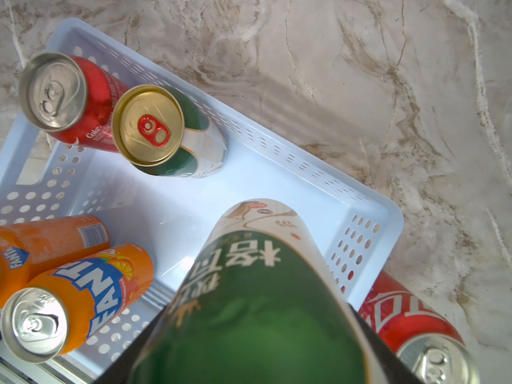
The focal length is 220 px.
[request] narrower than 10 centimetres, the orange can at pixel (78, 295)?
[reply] yes
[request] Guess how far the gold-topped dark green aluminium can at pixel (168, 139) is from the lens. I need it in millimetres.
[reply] Its depth is about 154 millimetres.
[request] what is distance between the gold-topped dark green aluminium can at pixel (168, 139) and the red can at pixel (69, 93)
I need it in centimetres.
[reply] Around 8.3 centimetres.
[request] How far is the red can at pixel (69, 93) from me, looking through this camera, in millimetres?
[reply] About 160 millimetres from the camera.
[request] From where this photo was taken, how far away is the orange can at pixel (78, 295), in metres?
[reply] 0.170 metres from the camera.
